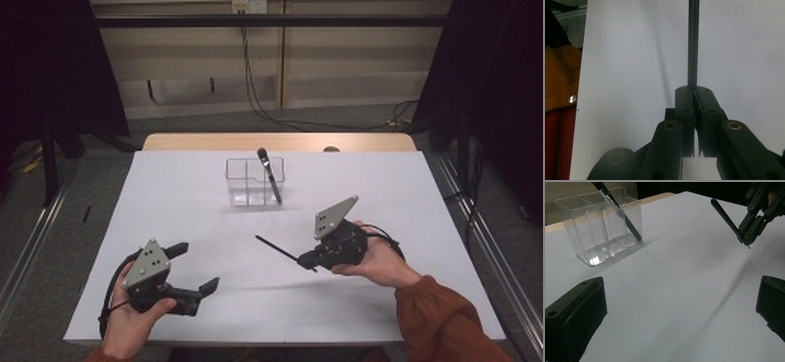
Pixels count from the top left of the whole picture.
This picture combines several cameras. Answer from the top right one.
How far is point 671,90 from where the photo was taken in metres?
0.184

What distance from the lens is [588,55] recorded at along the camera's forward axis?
8.62 inches

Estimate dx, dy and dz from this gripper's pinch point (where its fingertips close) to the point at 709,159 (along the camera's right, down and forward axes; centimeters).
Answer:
(2.5, 6.0, 4.0)

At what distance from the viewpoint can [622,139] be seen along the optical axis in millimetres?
169

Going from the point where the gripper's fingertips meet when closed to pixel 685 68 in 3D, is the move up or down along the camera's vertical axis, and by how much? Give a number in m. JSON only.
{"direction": "up", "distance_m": 0.032}

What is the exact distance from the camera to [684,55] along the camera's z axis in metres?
0.201

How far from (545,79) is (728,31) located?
0.286 m

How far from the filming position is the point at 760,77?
0.578ft

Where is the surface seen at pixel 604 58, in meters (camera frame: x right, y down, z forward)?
(-0.077, -0.040, 0.214)

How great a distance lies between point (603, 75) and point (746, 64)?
0.172 meters

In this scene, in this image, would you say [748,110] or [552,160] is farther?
[552,160]

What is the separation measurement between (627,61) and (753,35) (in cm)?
16.4

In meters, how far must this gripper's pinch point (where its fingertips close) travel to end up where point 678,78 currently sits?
0.080

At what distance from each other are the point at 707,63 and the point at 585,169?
169 mm

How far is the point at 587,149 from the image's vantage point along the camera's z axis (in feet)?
0.555

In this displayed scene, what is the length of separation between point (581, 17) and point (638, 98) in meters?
1.276

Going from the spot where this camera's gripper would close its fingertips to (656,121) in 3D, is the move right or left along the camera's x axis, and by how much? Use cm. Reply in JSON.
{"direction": "left", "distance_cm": 2.6}

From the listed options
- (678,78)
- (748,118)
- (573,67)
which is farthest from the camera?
(573,67)

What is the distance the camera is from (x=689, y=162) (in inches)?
6.05

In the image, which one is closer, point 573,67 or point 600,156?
point 600,156

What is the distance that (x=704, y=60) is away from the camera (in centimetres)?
19.4

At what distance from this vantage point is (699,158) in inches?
6.04

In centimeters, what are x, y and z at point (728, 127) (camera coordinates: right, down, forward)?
(2.6, 1.6, 6.5)

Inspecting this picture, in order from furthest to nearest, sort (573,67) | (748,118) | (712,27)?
(573,67), (712,27), (748,118)

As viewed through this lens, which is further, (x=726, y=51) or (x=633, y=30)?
(x=633, y=30)

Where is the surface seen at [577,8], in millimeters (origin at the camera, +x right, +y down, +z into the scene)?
(-637, -597, 1237)

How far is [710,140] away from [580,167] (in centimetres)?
14.5
